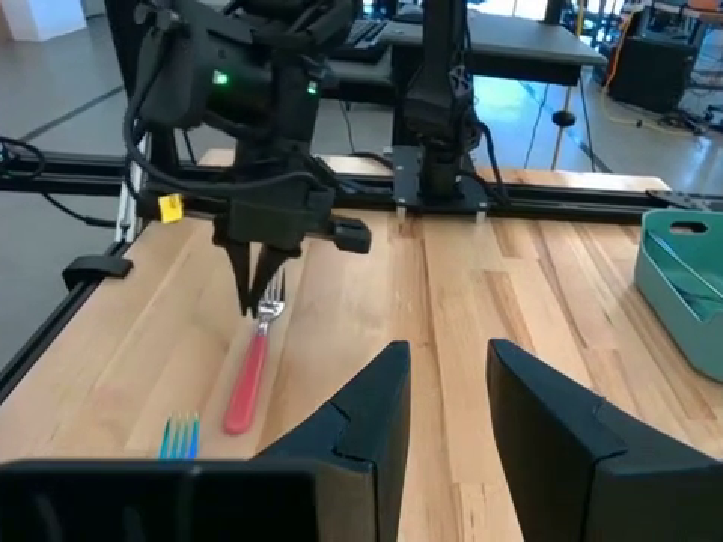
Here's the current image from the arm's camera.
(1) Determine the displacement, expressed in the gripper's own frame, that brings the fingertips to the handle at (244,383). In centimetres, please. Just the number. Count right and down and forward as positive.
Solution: (-14.1, 16.4, 23.9)
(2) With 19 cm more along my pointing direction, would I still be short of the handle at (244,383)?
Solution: Yes
